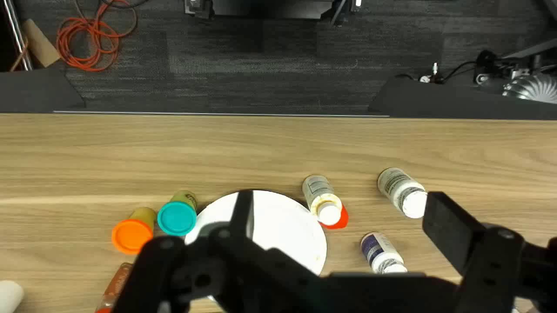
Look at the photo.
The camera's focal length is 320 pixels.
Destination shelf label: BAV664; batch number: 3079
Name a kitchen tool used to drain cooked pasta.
A colander
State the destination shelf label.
The destination shelf label is BAV664.
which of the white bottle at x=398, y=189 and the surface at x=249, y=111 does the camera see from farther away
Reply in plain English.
I'd go with the surface at x=249, y=111.
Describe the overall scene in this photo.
A light wooden table holds several small bottles and containers around a round white plate, with dark gripper parts blocking some of the view. Beyond the table edge is a dark floor with a coiled orange cable and some equipment.
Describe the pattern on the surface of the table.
Light wood grain
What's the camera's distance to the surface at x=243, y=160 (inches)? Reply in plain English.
About 18.3 in from the camera.
